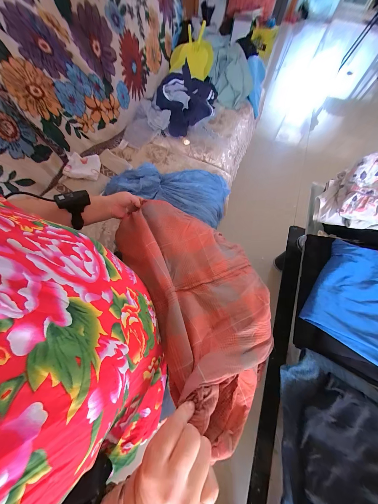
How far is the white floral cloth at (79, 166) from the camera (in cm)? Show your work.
Edges: (63, 168), (99, 172)
Physical size ≈ 15.0 cm
Size in pixels = √((99 - 63)² + (172 - 168)²) = 36 px
Focal length ≈ 170 px
Distance = focal length × physical size / size in pixels = 170 × 15.0 / 36 = 70.8 cm
